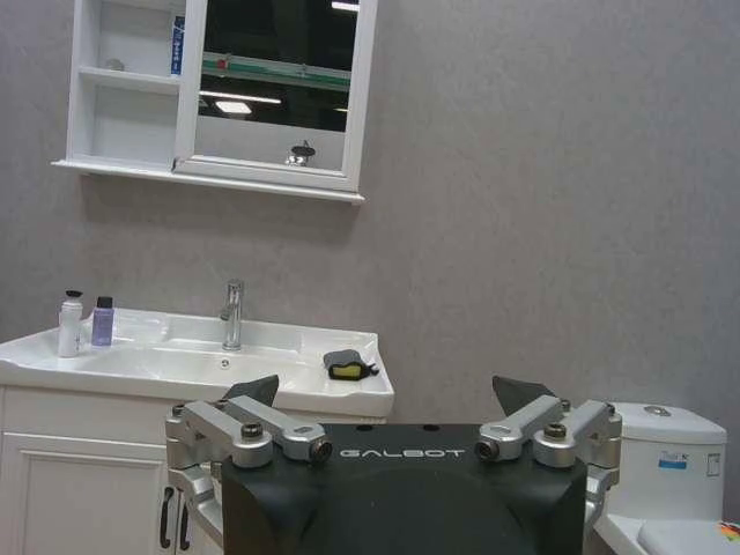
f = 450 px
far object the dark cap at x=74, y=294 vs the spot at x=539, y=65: The spot at x=539, y=65.
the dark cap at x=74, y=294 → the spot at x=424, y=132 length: 0.97 meters.
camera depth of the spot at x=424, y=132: 1.27 meters.
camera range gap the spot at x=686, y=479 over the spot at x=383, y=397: 0.34 meters.
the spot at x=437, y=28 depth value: 1.25 meters.
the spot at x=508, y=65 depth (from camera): 1.26 meters.
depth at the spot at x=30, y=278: 1.25 meters.
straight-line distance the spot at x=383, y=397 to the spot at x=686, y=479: 0.94 meters.
